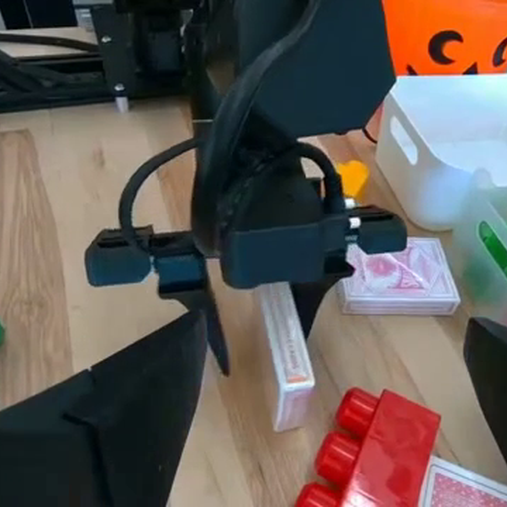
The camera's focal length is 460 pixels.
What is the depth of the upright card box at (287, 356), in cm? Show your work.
Physical size ≈ 2.0 cm
Edges: (272, 358), (309, 354)
Size in the image = √((309 - 272)² + (358 - 354)²) = 37 px
Distance from the camera = focal length · physical size / size in the image = 460 · 2.0 / 37 = 24.9 cm
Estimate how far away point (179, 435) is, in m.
0.090
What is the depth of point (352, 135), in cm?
50.6
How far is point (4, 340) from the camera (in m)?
0.308
